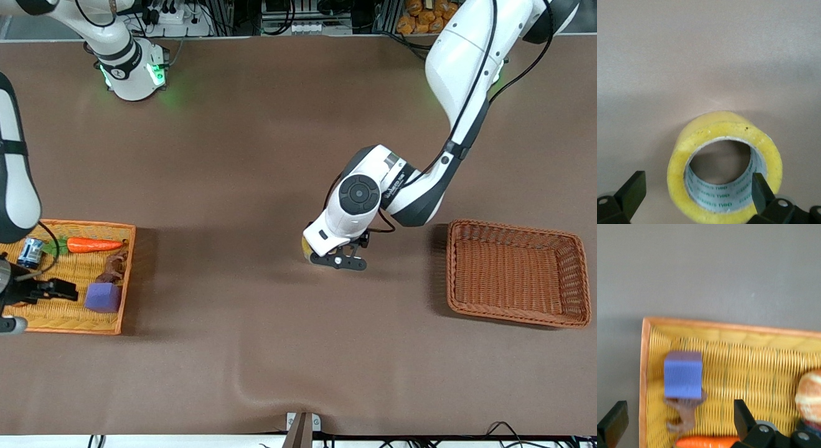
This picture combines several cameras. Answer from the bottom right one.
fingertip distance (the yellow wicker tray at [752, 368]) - 213 millimetres
